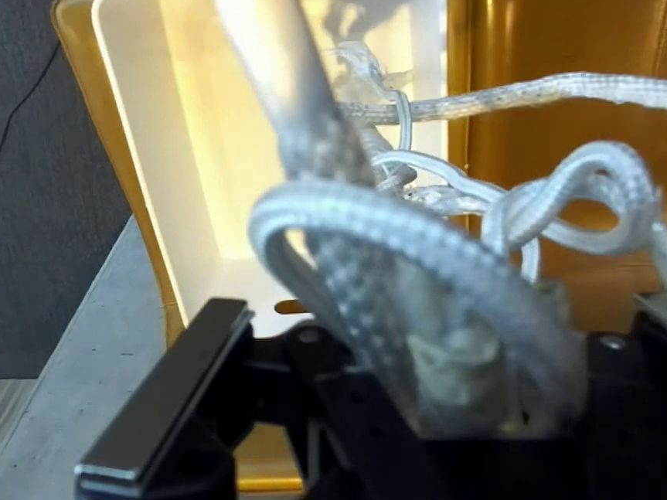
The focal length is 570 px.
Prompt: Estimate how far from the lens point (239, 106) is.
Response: ~63.3 centimeters

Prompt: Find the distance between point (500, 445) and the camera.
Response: ~9.7 centimeters

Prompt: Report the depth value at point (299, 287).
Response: ~12.7 centimeters

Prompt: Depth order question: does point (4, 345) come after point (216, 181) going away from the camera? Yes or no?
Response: yes

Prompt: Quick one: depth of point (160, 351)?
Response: ~100.0 centimeters

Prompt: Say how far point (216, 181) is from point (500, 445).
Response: ~61.7 centimeters

